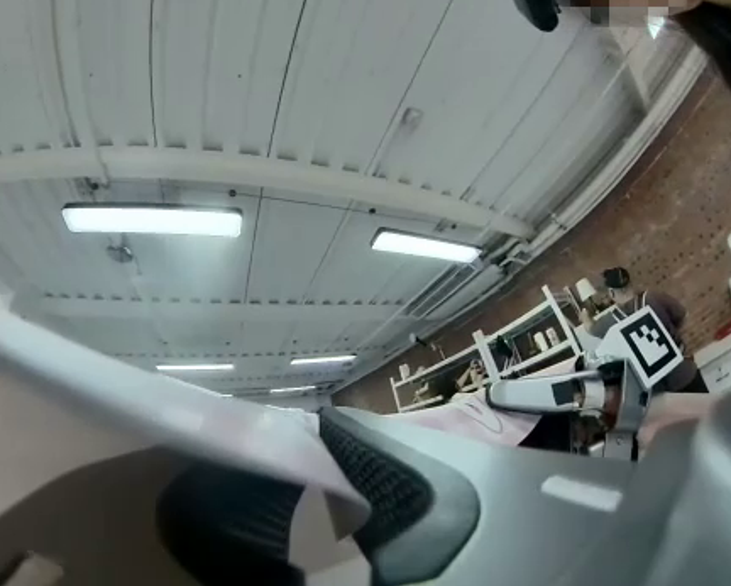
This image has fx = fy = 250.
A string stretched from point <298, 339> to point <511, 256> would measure 3250 mm.
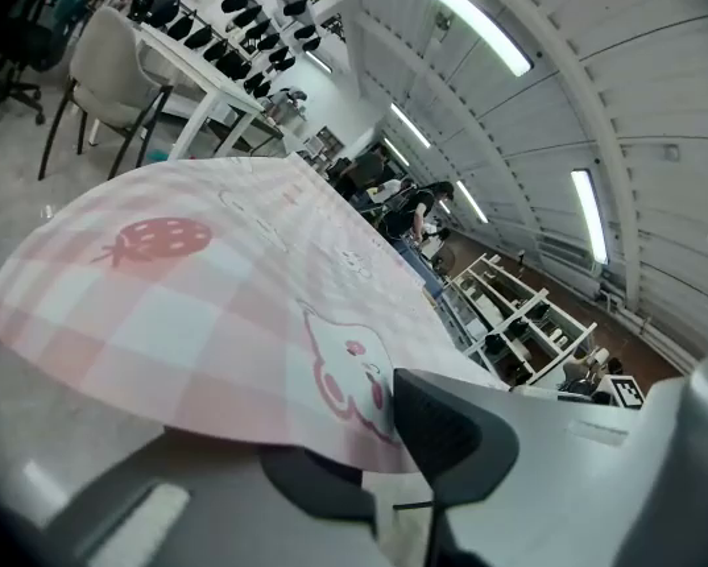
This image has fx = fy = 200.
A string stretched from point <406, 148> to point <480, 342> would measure 4849 mm.
